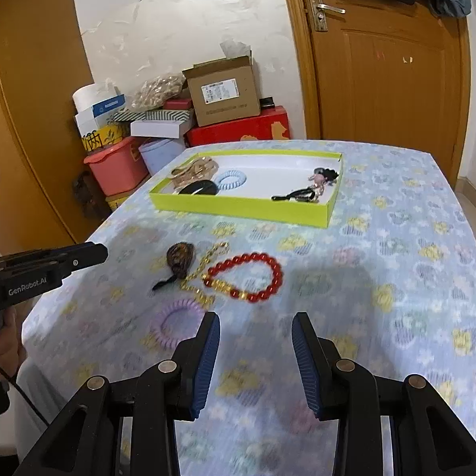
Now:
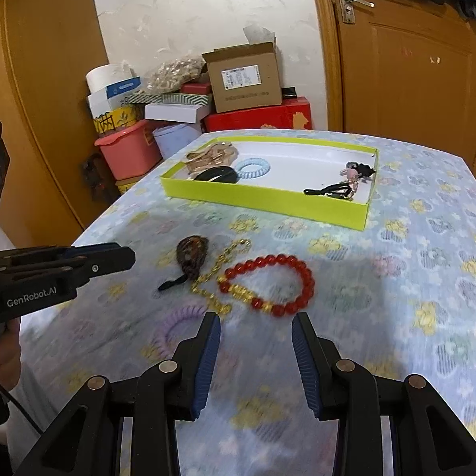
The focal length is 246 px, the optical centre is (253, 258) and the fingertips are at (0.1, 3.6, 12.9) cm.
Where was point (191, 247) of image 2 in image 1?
[178, 252]
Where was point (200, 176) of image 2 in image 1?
[184, 190]
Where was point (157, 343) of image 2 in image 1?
[154, 332]
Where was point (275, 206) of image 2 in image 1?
[250, 213]
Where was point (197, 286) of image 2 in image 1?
[185, 284]
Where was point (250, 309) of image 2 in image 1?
[229, 299]
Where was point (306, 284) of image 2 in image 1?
[276, 275]
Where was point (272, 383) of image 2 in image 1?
[249, 356]
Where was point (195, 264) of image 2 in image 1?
[183, 266]
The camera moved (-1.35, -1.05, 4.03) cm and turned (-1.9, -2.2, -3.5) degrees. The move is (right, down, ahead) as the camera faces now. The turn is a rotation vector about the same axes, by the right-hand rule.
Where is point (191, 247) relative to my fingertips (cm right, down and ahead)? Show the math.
Match in image 1: (178, 252)
Lens distortion: small
Corrected for the turn = (178, 252) rotated by (1.9, 2.2, 3.5) degrees = (189, 240)
Parallax in y = 240 - 247 = -7 px, too small to triangulate
Depth ≈ 24.0 cm
Right of the camera ≈ -6.3 cm
Down from the camera ≈ -1.1 cm
From the fingertips = (right, down, depth) - fingertips = (-6.3, -1.1, 24.0) - (0.1, 3.6, 12.9) = (-6.4, -4.7, 11.1) cm
Would the fingertips close on that exact spot? no
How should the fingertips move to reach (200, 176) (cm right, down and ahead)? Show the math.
Match in image 1: (184, 190)
Lens distortion: small
Corrected for the turn = (184, 190) rotated by (1.9, 2.2, 3.5) degrees = (198, 178)
Parallax in x = 198 - 200 = -2 px, too small to triangulate
Depth ≈ 33.5 cm
Right of the camera ≈ -7.7 cm
Down from the camera ≈ -11.9 cm
From the fingertips = (right, down, depth) - fingertips = (-7.7, -11.9, 33.5) - (0.1, 3.6, 12.9) = (-7.8, -15.5, 20.6) cm
Would the fingertips close on that exact spot? no
